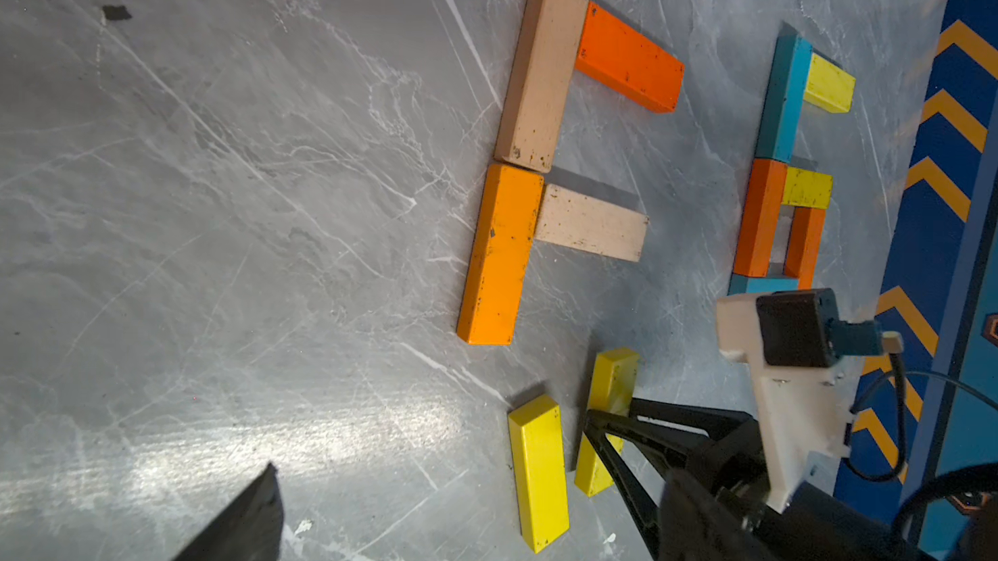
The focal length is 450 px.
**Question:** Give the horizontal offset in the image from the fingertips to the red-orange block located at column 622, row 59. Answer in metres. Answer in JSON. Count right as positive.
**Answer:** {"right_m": 0.08}

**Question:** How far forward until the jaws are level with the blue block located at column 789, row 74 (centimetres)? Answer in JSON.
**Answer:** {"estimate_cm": 31}

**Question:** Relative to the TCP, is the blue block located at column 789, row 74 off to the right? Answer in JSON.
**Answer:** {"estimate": true}

